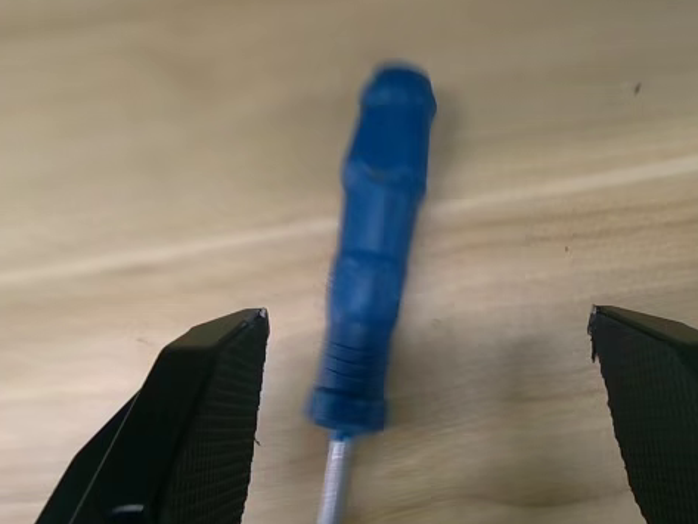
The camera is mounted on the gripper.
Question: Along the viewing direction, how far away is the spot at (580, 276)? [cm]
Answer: 14.4 cm

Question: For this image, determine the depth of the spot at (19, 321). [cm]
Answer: 16.0 cm

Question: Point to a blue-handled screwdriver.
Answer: (377, 247)

